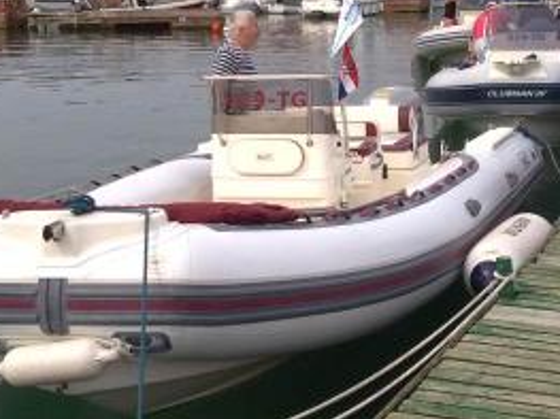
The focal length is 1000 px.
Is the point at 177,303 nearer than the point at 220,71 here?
Yes

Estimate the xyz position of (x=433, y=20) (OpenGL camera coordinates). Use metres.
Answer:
(8.89, 10.97, -56.90)

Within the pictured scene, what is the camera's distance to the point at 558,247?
277 inches

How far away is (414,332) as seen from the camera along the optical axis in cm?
786

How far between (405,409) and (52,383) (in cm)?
200

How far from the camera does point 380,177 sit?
9.00 meters

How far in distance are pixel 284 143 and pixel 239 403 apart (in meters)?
1.87

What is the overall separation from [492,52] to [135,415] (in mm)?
9719

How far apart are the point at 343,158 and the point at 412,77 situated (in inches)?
860

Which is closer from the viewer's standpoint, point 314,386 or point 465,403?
point 465,403

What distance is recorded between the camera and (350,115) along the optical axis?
9680 millimetres

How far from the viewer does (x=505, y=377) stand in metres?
4.93

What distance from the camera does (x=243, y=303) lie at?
223 inches

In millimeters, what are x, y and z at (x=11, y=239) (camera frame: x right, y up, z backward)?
(-1540, -165, -5848)

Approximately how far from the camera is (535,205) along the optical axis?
12282mm

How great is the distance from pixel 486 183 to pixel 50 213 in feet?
13.6

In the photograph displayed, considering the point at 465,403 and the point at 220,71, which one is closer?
the point at 465,403

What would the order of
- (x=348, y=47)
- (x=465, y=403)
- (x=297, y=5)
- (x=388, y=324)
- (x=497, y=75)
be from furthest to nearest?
1. (x=297, y=5)
2. (x=497, y=75)
3. (x=348, y=47)
4. (x=388, y=324)
5. (x=465, y=403)

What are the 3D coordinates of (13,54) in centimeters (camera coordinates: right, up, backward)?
(-971, 569, -3649)

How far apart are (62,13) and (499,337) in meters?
46.9

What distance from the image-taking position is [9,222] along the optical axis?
593 cm

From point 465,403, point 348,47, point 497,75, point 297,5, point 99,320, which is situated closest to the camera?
point 465,403

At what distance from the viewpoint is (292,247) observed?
5993mm
